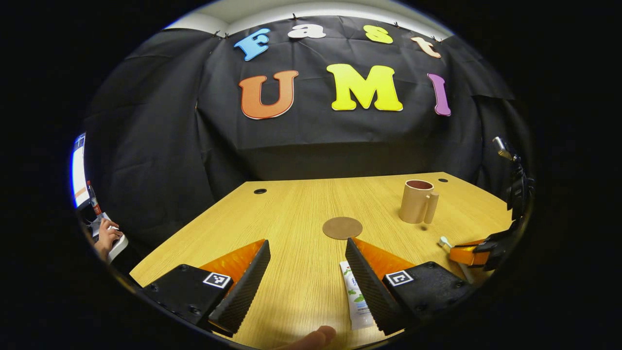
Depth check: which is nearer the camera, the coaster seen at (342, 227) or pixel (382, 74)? the coaster seen at (342, 227)
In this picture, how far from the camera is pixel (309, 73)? 56.3 centimeters
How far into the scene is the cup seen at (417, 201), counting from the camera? 27.6 centimeters
